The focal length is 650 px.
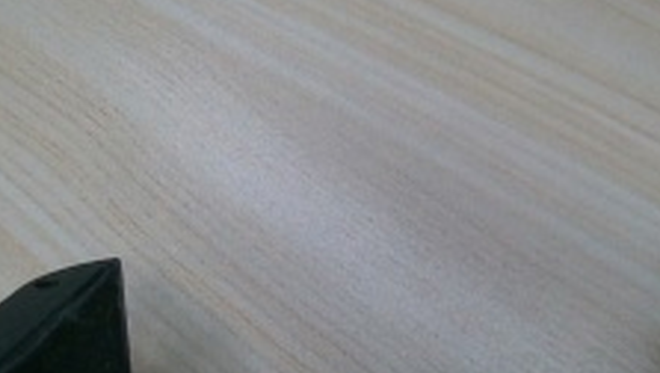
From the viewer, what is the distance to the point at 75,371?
0.228 ft

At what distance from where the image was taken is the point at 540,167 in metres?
0.118

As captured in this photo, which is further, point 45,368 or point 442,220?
point 442,220

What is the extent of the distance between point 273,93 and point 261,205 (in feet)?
0.083

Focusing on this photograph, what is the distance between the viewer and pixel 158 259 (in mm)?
111

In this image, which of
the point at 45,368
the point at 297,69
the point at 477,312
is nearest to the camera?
the point at 45,368

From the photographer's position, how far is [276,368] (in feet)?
0.330

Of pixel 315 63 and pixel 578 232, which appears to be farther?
pixel 315 63

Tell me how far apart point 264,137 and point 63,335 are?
64 millimetres

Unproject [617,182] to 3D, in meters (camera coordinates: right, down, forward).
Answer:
(0.053, -0.001, 0.116)

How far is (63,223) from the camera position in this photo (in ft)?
0.378

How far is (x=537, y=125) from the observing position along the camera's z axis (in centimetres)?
12.3

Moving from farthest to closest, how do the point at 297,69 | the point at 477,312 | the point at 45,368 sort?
1. the point at 297,69
2. the point at 477,312
3. the point at 45,368

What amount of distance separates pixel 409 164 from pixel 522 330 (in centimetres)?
3.6

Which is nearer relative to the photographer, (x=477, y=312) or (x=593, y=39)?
(x=477, y=312)

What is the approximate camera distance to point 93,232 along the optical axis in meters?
0.114

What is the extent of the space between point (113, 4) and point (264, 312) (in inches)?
3.10

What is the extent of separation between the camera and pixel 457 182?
0.117m

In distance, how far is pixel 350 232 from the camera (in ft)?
0.369

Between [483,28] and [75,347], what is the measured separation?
10.3cm

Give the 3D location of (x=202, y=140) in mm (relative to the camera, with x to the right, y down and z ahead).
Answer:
(-24, -8, 124)

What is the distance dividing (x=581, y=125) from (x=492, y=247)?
0.033m

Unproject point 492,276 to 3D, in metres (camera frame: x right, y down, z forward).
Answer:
(0.028, 0.015, 0.107)
